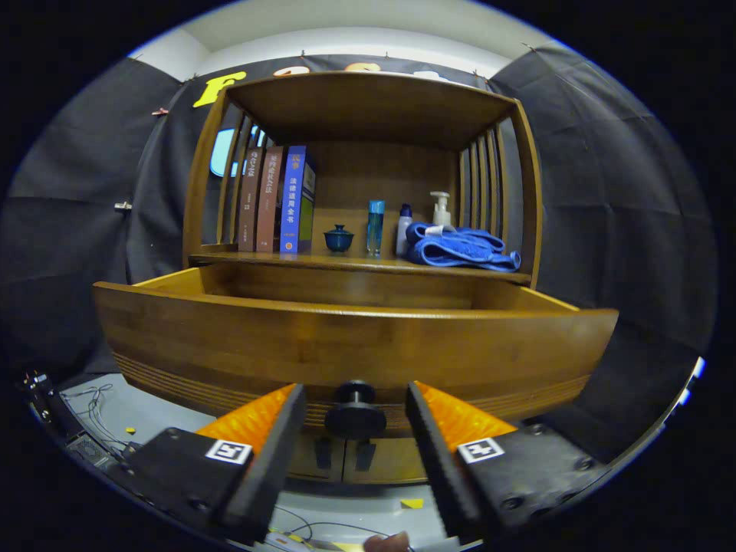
1. Camera distance of the little lidded cup near (338, 238)? A rough figure will do.
Approximately 55cm.
2. How far off is the table near (360, 263) from whoever took this picture? A rough figure will do.
About 34cm from the camera.
3. How far does the cabinet near (364, 115) lie from the point of view of this shot? A rough figure will do.
The cabinet near (364, 115) sits about 46cm away.
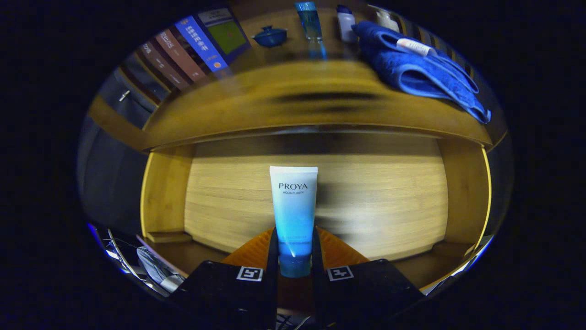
4. Camera distance of the wooden desk near (293, 98)? A rough figure will do.
Approximately 12cm.
5. How far off is the open drawer near (393, 201) from whoever took this picture? A rough figure will do.
About 16cm from the camera.
6. How far does point (317, 78) lie from the point of view of this shot? A rough figure will do.
Point (317, 78) sits about 12cm away.
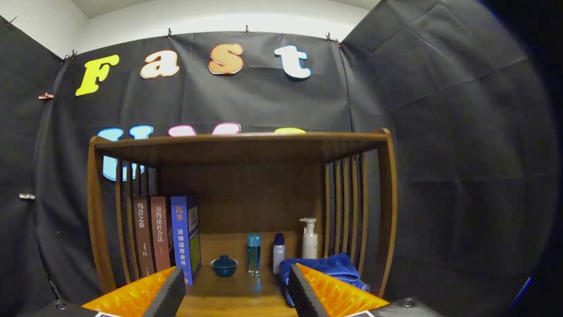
7. Camera distance of point (152, 293)? A rough figure will do.
Approximately 8cm.
8. How far off is the countertop near (239, 301) from whoever took this picture? A rough figure will do.
About 38cm from the camera.
9. How far does the wooden shelf near (239, 144) lie from the point of view of this shot? A rough figure will do.
The wooden shelf near (239, 144) sits about 37cm away.
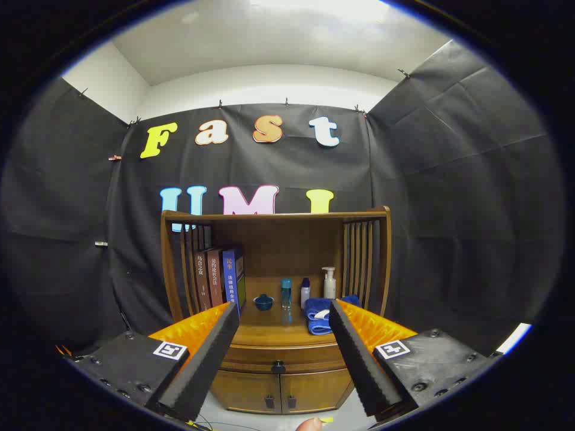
10. Camera distance of the closed drawer near (280, 358)? A rough figure will do.
Approximately 38cm.
11. How far off is point (371, 121) from whoever took this picture? A rough figure will do.
About 123cm from the camera.
12. How far does the countertop near (280, 333) lie from the point of view of this shot? A rough figure will do.
The countertop near (280, 333) sits about 46cm away.
